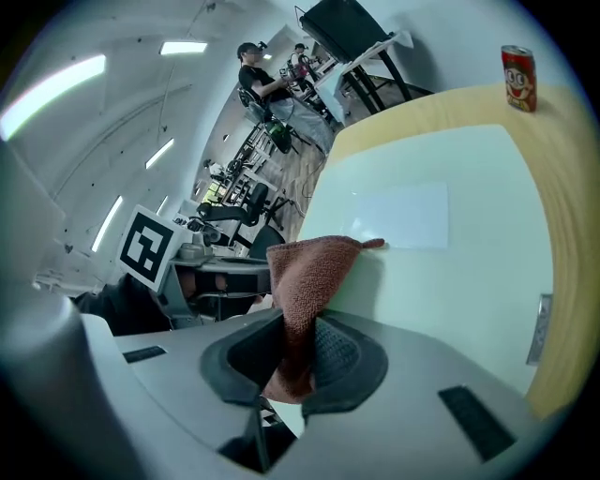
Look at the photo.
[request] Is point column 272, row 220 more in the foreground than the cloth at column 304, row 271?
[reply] no
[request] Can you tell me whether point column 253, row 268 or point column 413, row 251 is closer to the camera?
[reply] point column 413, row 251
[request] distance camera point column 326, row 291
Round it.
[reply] roughly 9cm
